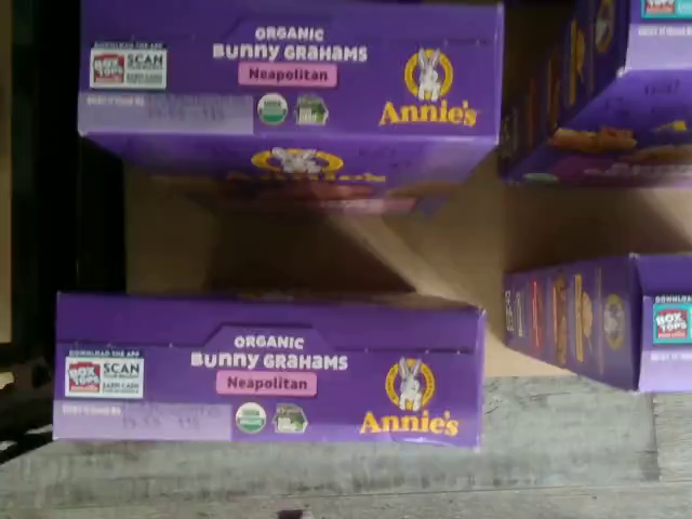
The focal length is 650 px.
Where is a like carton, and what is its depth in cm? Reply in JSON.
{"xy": [292, 82], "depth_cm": 21.1}
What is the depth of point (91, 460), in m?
0.480
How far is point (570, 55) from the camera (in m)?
0.276
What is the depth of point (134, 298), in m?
0.208
